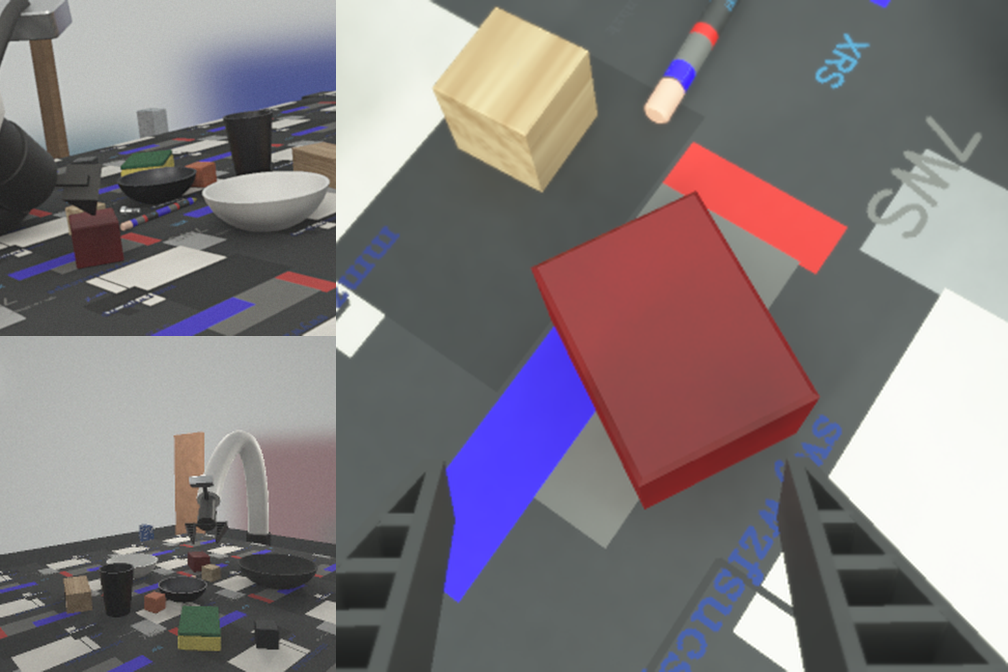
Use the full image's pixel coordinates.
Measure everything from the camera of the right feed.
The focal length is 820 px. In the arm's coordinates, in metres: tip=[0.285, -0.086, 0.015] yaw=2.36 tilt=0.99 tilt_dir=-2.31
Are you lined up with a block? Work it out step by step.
Block: at (674, 348)
Where the gripper would land, going straight down: (630, 527)
Error right in the picture ≈ 0.013 m
Error up in the picture ≈ 0.035 m
Picture right, in the arm's axes = (cos(yaw), sin(yaw)) = (cos(2.36), sin(2.36)) = (-0.710, 0.704)
Picture up, in the arm's axes = (-sin(yaw), cos(yaw)) = (-0.704, -0.710)
Move = error right × picture right + error up × picture up = 0.013 × (-0.710, 0.704) + 0.035 × (-0.704, -0.710) = (-0.034, -0.016) m
Goal = tip + move = (0.285, -0.086) + (-0.034, -0.016) = (0.251, -0.102) m
Length of the move = √((-0.034)² + (-0.016)²) = 0.038 m
Lined up (within 0.02 m)? 0.038 ≥ 0.02, so no
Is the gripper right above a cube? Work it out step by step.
Cube: at (518, 97)
Where the gripper would land, going straight down: (630, 527)
Error right in the picture ≈ -0.027 m
Error up in the picture ≈ 0.111 m
Picture right, in the arm's axes = (cos(yaw), sin(yaw)) = (cos(2.36), sin(2.36)) = (-0.710, 0.704)
Picture up, in the arm's axes = (-sin(yaw), cos(yaw)) = (-0.704, -0.710)
Move = error right × picture right + error up × picture up = -0.027 × (-0.710, 0.704) + 0.111 × (-0.704, -0.710) = (-0.059, -0.098) m
Goal = tip + move = (0.285, -0.086) + (-0.059, -0.098) = (0.226, -0.184) m
Length of the move = √((-0.059)² + (-0.098)²) = 0.114 m
Lined up (within 0.02 m)? 0.114 ≥ 0.02, so no
